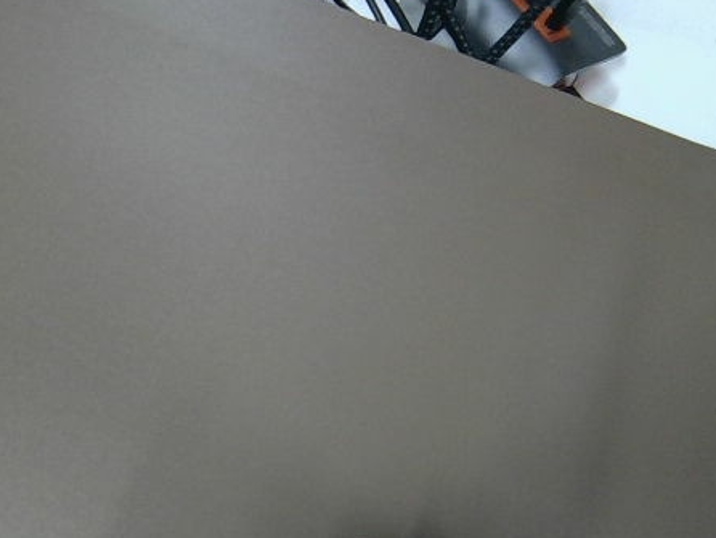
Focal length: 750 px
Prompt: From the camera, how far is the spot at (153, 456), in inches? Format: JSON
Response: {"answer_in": 6.6}

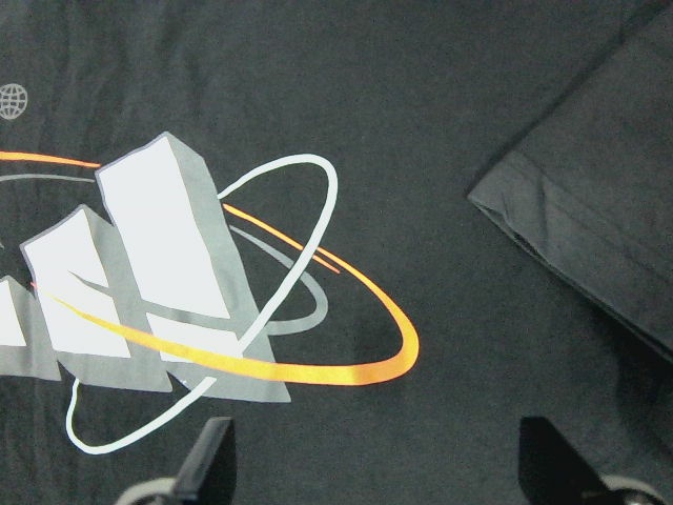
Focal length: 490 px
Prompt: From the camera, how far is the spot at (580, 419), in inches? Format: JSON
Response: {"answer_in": 7.3}

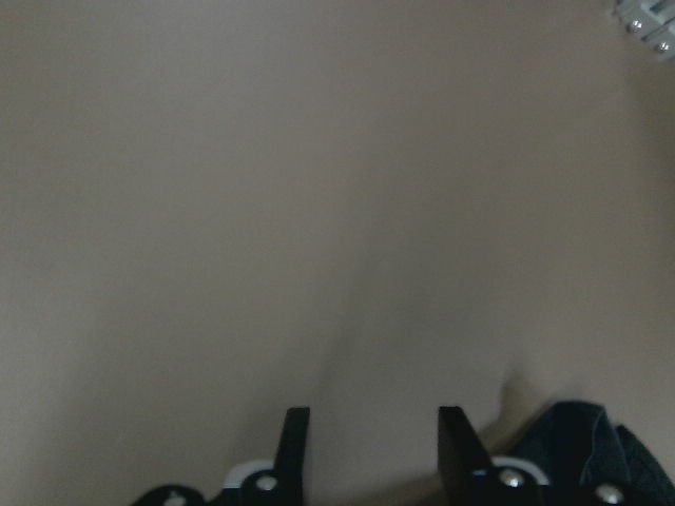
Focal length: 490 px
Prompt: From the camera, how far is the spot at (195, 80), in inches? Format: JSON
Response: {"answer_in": 10.3}

